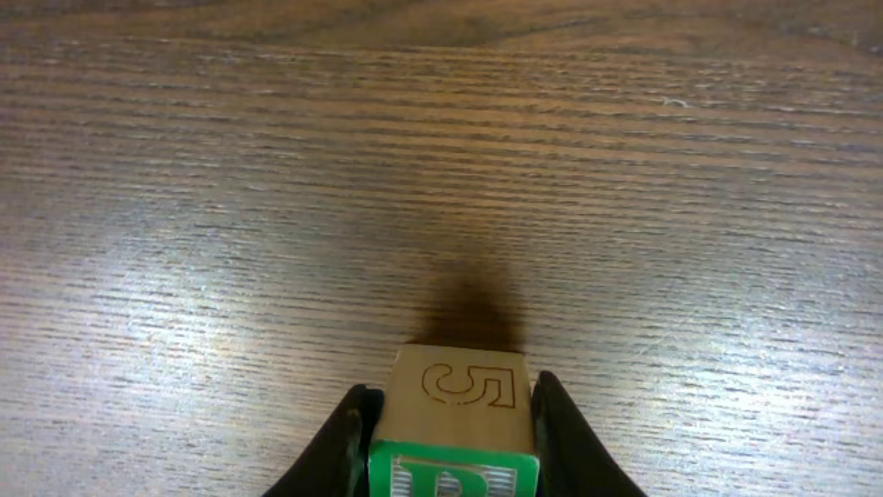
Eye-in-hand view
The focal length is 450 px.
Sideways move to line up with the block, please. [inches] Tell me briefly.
Around 0.1 inches right.
